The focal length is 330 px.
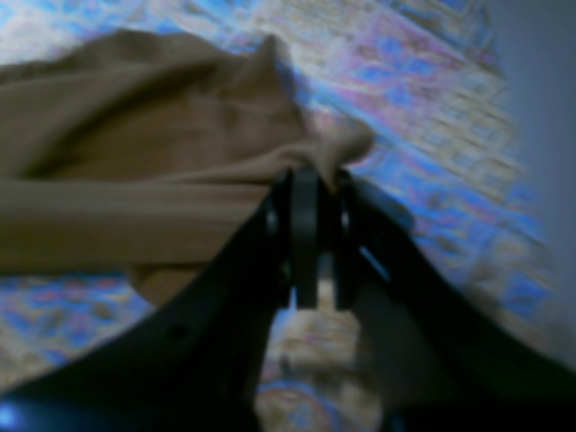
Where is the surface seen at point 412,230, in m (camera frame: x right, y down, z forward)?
(0.092, 0.010, 0.234)

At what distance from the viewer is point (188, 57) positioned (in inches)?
9.47

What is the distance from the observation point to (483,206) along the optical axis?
0.232m

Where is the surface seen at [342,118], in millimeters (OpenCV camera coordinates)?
(43, -75, 250)

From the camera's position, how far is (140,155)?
0.781 feet

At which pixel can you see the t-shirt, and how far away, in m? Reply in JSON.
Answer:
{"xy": [104, 157], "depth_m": 0.238}

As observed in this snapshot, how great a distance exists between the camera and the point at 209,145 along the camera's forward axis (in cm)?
23.5

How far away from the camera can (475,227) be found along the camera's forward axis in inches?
9.06

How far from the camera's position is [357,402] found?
220 mm

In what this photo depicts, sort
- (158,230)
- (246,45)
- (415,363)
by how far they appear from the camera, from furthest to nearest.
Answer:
(246,45) → (158,230) → (415,363)

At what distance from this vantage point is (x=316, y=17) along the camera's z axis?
268 mm

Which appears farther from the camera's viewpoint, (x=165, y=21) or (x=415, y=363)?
(x=165, y=21)

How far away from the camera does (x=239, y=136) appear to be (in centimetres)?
23.4

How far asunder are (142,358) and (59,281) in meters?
0.232

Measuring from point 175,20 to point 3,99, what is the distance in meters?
0.135

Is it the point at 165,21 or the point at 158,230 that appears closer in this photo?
the point at 158,230

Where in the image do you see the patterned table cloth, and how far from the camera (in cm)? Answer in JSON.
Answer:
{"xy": [427, 109], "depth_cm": 24.7}

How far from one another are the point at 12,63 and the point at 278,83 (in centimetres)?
21.1

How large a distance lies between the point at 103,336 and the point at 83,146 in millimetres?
131
